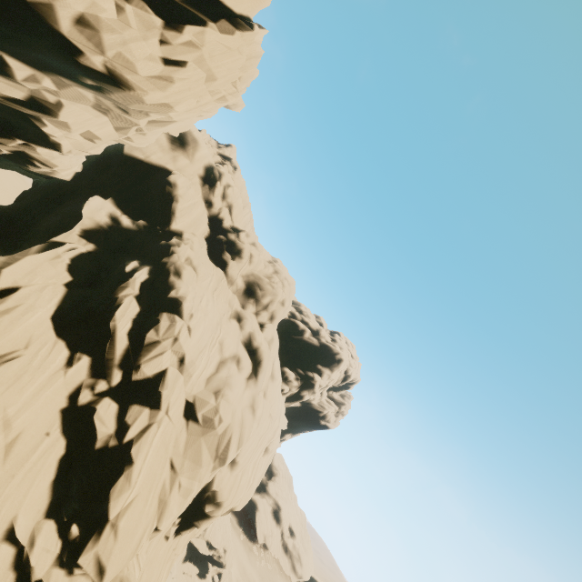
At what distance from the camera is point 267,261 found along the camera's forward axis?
37094 mm

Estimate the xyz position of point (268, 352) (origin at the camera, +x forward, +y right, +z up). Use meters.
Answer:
(27.19, -2.08, -5.73)

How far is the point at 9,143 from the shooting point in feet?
56.8

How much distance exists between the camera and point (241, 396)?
22469 millimetres

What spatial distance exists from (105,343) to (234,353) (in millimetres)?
9683

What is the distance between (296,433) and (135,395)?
161ft

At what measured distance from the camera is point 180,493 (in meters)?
16.4

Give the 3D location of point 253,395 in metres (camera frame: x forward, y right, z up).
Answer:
(23.56, -3.06, -8.43)

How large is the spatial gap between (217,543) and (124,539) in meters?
58.1

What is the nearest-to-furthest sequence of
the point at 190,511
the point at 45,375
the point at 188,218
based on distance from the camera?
the point at 45,375, the point at 190,511, the point at 188,218

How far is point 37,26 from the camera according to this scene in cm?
1033

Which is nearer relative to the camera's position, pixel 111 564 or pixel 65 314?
pixel 111 564

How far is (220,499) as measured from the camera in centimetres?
2125

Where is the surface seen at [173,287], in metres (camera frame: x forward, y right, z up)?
(21.00, -8.50, 0.23)

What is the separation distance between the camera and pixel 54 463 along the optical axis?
43.9ft

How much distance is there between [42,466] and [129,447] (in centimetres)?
355

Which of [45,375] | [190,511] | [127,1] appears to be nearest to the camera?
[127,1]

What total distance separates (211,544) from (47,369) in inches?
2402

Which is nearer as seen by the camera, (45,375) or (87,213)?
(45,375)

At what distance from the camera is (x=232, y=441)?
20.1m

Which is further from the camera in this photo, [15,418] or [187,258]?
[187,258]

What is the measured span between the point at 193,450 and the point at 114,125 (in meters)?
20.5

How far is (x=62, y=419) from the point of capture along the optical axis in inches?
564
